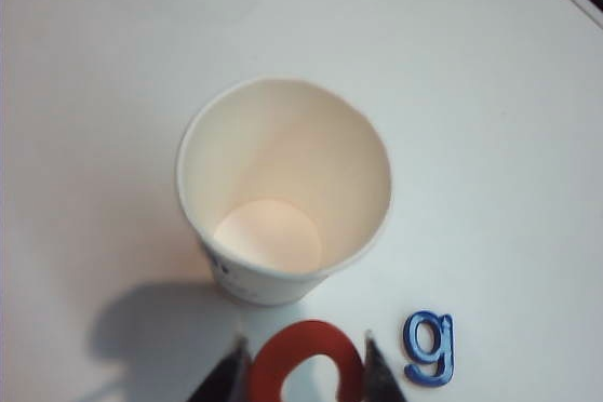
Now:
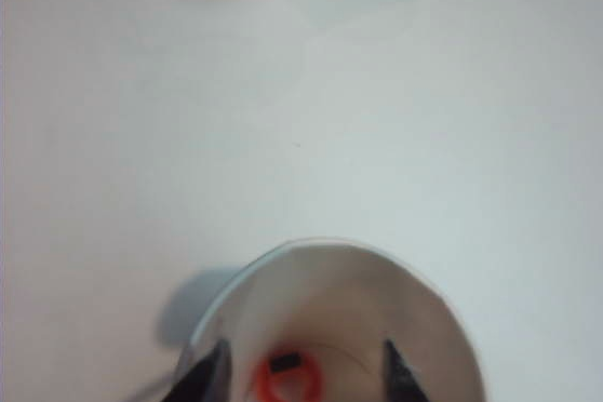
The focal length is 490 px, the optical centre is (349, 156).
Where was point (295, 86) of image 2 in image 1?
[254, 11]
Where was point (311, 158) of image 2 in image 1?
[267, 67]
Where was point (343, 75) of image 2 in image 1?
[294, 5]
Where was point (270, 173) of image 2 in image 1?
[232, 75]
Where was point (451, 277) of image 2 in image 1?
hidden
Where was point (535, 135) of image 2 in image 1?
[450, 63]
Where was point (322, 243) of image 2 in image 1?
[280, 78]
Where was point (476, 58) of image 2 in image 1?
[406, 1]
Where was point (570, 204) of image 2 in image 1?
[472, 114]
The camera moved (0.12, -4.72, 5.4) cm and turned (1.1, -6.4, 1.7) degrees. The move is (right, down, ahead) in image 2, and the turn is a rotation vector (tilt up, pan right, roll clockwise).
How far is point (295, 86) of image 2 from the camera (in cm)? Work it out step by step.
Same point in image 1: (254, 11)
Lens distortion: small
With the camera's turn undone = (254, 11) rotated by (-1.1, 6.4, -1.7) degrees = (306, 25)
Parallax in y = 25 - 86 = -61 px
Pixels from centre = 25 - 156 = -131 px
Depth = (focal length × move down - pixels from centre × move ahead) / parallax = (490 × (-4.72) - (-131) × 5.4) / (-61) = (-2312.8 - (-707.4)) / (-61) = -1605.4 / (-61) = 26.3 cm
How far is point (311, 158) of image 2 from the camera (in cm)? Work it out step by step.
Same point in image 1: (267, 67)
Lens distortion: small
With the camera's turn undone = (267, 67) rotated by (-1.1, 6.4, -1.7) degrees = (320, 79)
Parallax in y = 79 - 158 = -79 px
Pixels from centre = 79 - 156 = -77 px
Depth = (focal length × move down - pixels from centre × move ahead) / parallax = (490 × (-4.72) - (-77) × 5.4) / (-79) = (-2312.8 - (-415.8)) / (-79) = -1897 / (-79) = 24.0 cm
